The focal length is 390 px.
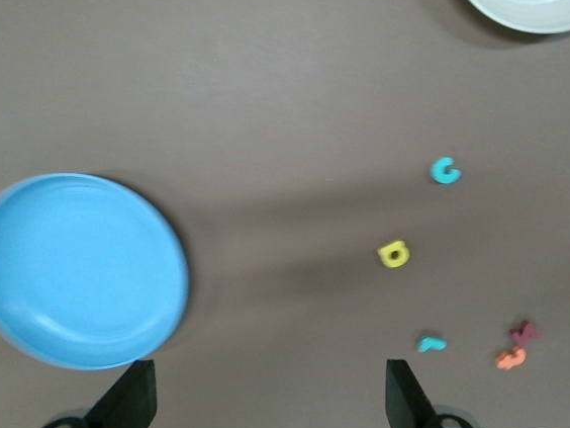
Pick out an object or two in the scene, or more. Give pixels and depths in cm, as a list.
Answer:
- blue plate (76,270): 39.2 cm

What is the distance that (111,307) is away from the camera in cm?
39.9

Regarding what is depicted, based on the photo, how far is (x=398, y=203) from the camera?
383mm

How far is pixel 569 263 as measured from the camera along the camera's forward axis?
0.398 meters

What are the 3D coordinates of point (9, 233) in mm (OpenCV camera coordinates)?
(-263, 18, 379)

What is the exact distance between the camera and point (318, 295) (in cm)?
40.4

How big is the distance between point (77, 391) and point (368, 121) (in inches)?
16.38

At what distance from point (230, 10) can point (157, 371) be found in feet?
1.206

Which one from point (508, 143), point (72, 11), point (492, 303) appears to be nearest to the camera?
point (72, 11)

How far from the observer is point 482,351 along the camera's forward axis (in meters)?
0.419

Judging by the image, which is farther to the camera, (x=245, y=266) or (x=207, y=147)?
(x=245, y=266)

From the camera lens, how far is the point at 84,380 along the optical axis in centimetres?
42.3

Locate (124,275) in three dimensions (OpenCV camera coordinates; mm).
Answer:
(-159, 61, 392)

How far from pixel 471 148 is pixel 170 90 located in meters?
0.289

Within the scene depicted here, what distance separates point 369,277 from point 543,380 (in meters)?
0.241

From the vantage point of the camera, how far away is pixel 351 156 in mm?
373

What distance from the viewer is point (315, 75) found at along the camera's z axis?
14.10 inches

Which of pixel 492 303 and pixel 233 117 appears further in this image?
pixel 492 303
